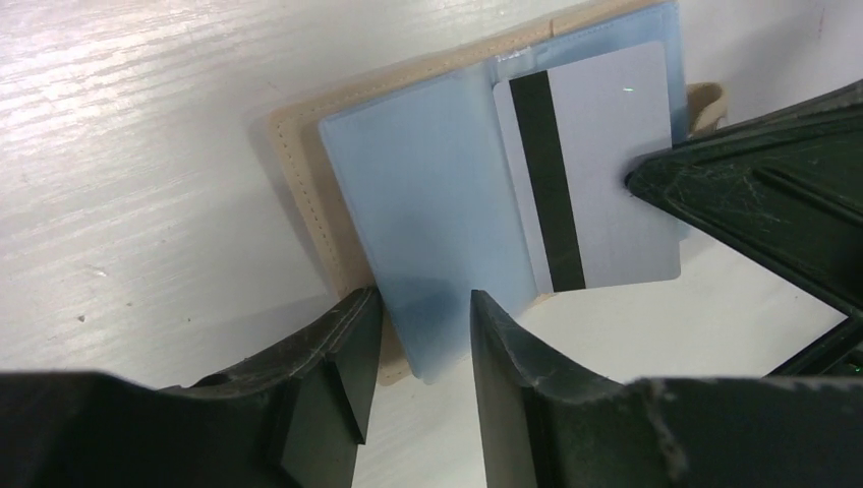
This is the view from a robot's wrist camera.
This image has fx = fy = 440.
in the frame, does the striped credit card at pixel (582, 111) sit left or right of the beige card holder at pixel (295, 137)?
right
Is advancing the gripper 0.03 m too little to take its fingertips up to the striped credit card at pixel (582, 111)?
yes
